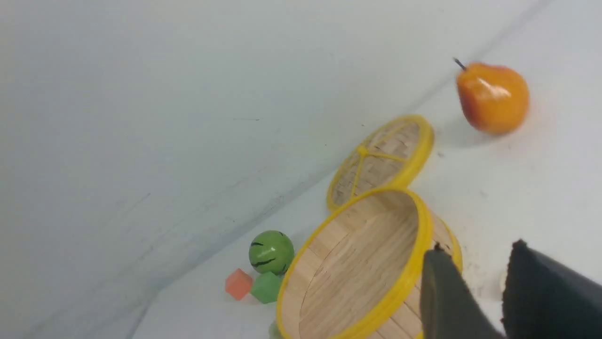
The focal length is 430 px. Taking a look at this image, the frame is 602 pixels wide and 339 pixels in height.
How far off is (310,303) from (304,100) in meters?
0.43

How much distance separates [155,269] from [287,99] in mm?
597

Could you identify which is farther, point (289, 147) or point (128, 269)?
point (128, 269)

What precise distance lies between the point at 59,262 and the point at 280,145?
0.68 m

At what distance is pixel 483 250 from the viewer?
45.8cm

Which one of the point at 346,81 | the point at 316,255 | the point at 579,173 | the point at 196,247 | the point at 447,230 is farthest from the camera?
the point at 196,247

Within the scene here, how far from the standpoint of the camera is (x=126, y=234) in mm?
1058

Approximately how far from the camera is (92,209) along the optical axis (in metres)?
1.01

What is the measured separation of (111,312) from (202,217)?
0.45 metres

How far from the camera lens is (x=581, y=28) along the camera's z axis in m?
0.62

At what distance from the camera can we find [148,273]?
112.9cm

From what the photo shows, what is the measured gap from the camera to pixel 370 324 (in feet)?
1.36

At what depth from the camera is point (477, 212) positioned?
50.5 cm

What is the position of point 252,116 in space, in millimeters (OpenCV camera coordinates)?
(-117, -125, 876)

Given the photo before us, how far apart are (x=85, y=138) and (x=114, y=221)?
0.741 ft

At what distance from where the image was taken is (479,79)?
523 mm

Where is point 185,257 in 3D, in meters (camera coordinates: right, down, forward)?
(-0.320, 0.206, 1.097)

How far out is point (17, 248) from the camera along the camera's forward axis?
1075mm

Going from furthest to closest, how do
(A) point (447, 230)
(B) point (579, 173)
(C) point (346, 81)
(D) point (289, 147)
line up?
(D) point (289, 147) > (C) point (346, 81) > (A) point (447, 230) > (B) point (579, 173)

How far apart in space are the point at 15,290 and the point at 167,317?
1.584 feet

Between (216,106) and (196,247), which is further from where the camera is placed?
(196,247)

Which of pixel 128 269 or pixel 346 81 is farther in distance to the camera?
pixel 128 269

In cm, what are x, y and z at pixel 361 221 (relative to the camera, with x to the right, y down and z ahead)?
(7.4, 6.2, 60.8)
